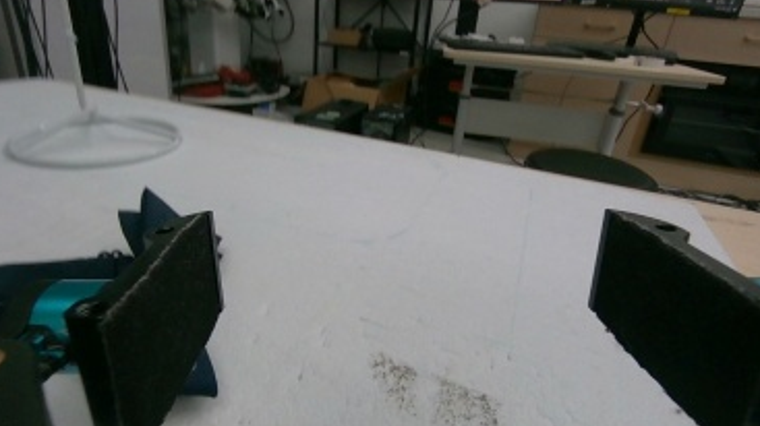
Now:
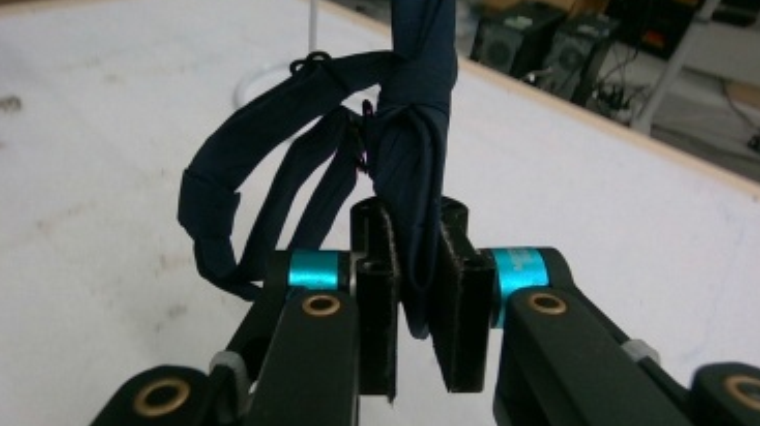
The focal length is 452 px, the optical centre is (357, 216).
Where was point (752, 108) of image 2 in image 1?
[524, 159]
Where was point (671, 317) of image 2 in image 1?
[386, 218]
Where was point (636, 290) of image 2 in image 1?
[361, 209]
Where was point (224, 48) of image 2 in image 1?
[0, 121]
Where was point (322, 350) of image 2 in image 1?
on the gripper
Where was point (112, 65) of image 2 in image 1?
out of view
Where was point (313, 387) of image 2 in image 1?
on the gripper
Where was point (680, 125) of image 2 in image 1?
hidden
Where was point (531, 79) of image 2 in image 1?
hidden
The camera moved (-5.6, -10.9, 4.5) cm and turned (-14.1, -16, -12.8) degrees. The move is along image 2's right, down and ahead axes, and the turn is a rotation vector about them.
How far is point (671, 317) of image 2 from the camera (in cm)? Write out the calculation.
Match in image 1: (386, 218)
Lens distortion: small
Without the rotation = (386, 218) rotated by (14.1, 16, 12.8) degrees = (533, 124)
Shift in y = 124 - 317 = -193 px
Pixels from centre = 124 - 216 = -92 px
Depth = (focal length * move down - pixels from centre * move ahead) / shift = (452 * (-10.9) - (-92) * 4.5) / (-193) = (-4926.8 - (-414)) / (-193) = -4512.8 / (-193) = 23.4 cm
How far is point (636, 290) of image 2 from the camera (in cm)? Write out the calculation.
Match in image 1: (361, 209)
Lens distortion: small
Without the rotation = (361, 209) rotated by (14.1, 16, 12.8) degrees = (508, 108)
Shift in y = 108 - 290 = -182 px
Pixels from centre = 108 - 216 = -108 px
Depth = (focal length * move down - pixels from centre * move ahead) / shift = (452 * (-10.9) - (-108) * 4.5) / (-182) = (-4926.8 - (-486)) / (-182) = -4440.8 / (-182) = 24.4 cm
